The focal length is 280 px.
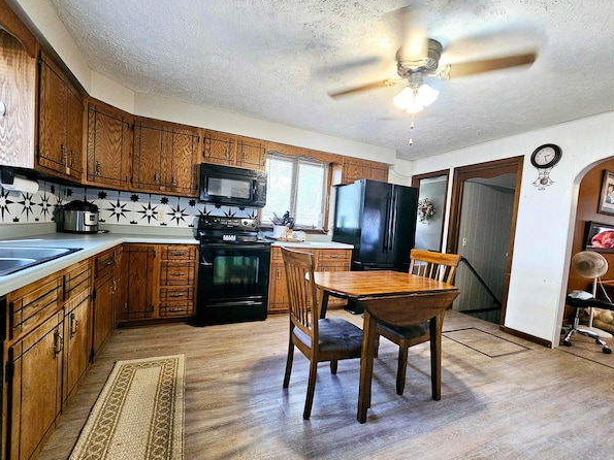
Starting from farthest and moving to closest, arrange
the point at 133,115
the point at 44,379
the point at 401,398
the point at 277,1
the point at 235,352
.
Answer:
the point at 133,115 → the point at 235,352 → the point at 401,398 → the point at 277,1 → the point at 44,379

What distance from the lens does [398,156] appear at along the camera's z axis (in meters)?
4.87

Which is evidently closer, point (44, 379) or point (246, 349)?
point (44, 379)

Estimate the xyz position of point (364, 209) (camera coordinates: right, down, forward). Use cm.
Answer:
(77, -26, 376)

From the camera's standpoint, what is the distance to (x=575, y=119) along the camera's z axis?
2983mm

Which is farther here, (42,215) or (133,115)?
(133,115)

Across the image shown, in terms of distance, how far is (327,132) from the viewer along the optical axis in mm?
3902

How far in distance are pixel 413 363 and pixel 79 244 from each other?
2.81 meters

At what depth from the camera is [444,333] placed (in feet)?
10.8

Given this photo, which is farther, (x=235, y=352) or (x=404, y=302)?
(x=235, y=352)

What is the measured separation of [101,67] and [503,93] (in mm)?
3602

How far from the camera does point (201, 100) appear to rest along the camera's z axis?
10.1 feet

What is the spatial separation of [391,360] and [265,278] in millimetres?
1598

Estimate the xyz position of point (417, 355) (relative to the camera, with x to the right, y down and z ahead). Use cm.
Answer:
(105, 120, 264)

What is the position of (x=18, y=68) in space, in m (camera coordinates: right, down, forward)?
(-1.76, -0.98, 1.69)

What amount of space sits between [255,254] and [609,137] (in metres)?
3.76

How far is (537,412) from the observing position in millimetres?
1872

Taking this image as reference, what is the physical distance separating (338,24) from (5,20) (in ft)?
5.93

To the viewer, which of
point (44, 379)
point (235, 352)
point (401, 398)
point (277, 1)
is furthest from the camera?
point (235, 352)

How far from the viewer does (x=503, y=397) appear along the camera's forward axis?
6.63ft

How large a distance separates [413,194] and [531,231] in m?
1.45

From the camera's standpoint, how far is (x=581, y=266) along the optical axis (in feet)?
11.4

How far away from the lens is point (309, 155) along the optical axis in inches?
156
